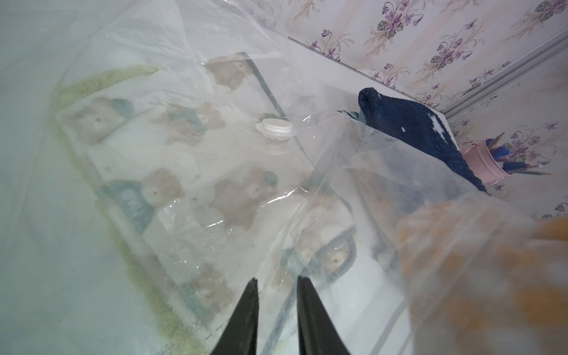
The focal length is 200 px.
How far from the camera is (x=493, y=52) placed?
57.5 centimetres

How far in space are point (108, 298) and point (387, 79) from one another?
2.568 ft

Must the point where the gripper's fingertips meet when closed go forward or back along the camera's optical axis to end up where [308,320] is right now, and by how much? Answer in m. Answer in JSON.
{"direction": "back", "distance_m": 0.026}

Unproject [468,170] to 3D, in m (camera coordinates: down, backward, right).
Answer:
(-0.009, -0.402, 0.379)

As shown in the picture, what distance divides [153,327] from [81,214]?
123mm

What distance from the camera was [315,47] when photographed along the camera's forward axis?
539mm

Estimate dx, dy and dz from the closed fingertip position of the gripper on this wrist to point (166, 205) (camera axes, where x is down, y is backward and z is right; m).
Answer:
(-0.021, -0.105, -0.115)

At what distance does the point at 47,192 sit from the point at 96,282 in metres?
0.095

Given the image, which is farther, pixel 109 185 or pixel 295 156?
pixel 295 156

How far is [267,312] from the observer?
0.202 meters

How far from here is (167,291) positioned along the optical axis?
0.610ft

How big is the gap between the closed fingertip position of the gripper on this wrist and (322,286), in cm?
15.7

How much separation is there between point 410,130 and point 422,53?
35.3cm

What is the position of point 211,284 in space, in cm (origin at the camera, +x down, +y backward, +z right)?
(9.8, -19.0, -6.7)

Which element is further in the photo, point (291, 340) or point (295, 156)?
point (295, 156)

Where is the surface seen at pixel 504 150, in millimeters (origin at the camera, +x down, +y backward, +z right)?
(-52, -457, 515)

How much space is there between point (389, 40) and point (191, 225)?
2.098ft

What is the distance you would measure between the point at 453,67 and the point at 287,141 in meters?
0.664

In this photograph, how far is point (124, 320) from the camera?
179mm

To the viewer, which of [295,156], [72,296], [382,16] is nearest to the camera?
[72,296]

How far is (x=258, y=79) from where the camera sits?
1.047 ft

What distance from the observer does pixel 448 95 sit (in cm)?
70.4

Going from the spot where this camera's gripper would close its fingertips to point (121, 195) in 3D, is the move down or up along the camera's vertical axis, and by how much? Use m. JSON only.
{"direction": "up", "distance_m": 0.031}

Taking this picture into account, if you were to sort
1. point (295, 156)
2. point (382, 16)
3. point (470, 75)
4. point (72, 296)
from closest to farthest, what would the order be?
point (72, 296) → point (295, 156) → point (382, 16) → point (470, 75)

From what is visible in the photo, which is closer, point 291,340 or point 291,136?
point 291,340

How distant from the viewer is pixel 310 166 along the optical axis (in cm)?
29.5

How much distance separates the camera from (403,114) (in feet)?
1.274
